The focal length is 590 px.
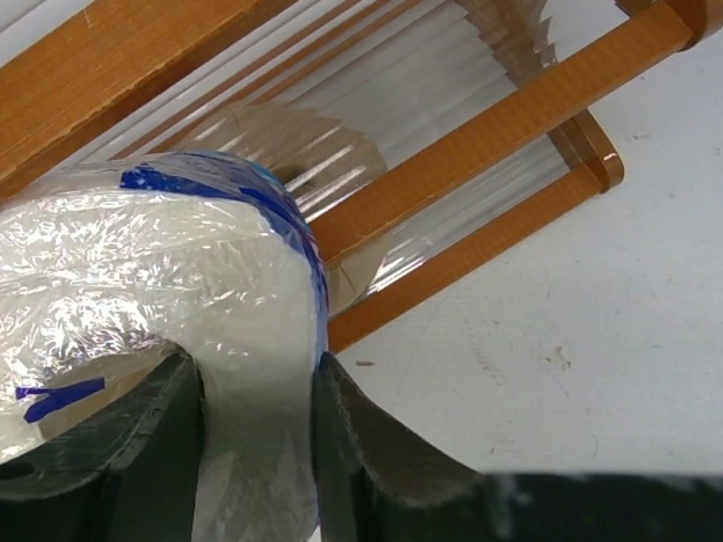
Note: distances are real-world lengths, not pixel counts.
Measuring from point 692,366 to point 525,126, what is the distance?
0.24 metres

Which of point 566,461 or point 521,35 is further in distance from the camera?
point 566,461

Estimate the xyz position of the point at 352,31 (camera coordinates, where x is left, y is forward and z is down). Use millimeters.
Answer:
(8, 401, -160)

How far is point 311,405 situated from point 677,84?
0.38m

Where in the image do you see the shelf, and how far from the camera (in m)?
(45,86), 0.108 m

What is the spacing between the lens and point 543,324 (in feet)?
1.32

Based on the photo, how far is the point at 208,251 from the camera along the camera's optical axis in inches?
4.88

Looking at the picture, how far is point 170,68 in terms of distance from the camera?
11.1cm

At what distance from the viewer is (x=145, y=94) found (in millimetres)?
113

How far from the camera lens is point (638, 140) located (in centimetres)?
40.8

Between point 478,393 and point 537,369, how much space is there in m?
0.04

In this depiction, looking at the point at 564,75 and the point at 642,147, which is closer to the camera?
the point at 564,75

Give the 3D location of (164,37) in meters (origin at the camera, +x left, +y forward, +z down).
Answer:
(0.038, 0.109, -0.045)

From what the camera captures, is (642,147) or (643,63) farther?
(642,147)

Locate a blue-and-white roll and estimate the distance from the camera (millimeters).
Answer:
(111, 274), 121 millimeters

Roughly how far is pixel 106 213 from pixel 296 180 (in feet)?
0.49

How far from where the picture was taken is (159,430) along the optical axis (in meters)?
0.09

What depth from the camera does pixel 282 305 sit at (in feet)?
0.42

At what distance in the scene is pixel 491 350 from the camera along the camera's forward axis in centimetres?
40.0
